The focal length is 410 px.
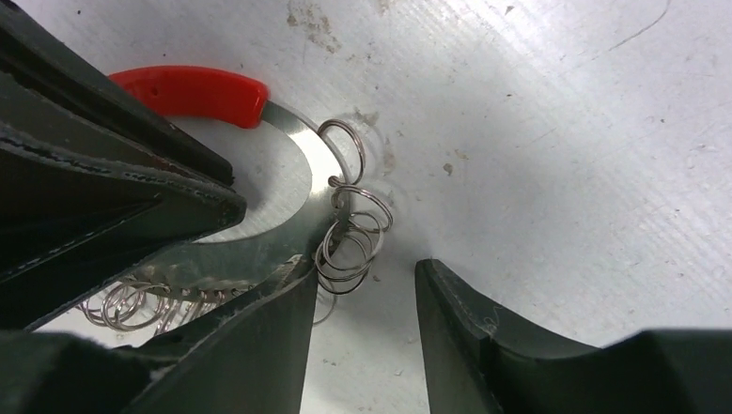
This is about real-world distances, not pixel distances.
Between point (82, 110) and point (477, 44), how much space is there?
0.364 ft

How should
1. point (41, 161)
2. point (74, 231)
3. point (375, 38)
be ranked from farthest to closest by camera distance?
point (375, 38), point (74, 231), point (41, 161)

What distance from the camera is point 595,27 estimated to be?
0.118 meters

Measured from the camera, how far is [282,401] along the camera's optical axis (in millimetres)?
91

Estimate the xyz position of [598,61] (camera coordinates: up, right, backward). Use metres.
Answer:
(0.044, 0.069, -0.120)

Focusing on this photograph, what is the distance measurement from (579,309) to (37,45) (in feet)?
0.574

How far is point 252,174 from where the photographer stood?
15.4cm

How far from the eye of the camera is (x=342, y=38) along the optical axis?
0.133 m

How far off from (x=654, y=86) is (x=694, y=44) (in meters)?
0.014

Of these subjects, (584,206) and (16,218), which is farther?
(584,206)

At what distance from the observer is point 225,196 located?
0.424 ft

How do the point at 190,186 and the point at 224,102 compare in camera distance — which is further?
the point at 224,102

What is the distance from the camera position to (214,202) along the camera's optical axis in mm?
127

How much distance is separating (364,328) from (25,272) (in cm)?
11.0

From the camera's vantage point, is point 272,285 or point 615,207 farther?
point 615,207

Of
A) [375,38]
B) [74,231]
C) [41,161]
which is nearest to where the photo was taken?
[41,161]

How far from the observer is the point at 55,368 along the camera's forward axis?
32 millimetres

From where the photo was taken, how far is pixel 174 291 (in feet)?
0.575

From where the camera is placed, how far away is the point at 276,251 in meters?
0.161

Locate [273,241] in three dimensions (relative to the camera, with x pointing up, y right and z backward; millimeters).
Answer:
(-14, -36, -160)

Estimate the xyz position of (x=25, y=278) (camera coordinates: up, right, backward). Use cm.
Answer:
(-1.7, -8.3, -9.9)

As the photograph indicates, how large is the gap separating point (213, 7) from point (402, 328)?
5.30 inches

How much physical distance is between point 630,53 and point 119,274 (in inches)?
6.49
